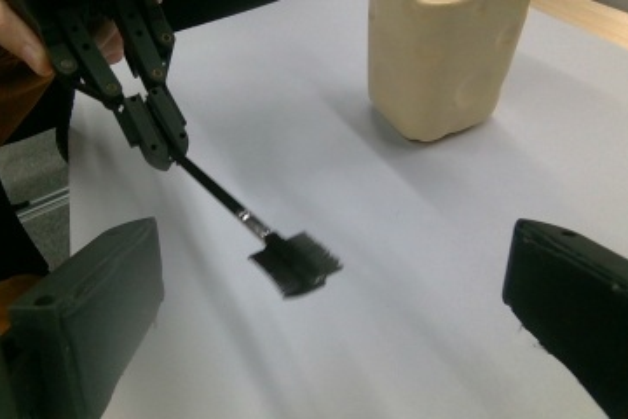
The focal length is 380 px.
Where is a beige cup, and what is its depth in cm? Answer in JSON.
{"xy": [440, 41], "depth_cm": 22.6}
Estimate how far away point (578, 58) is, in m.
0.336
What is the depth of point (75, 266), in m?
0.069
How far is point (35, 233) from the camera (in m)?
1.316
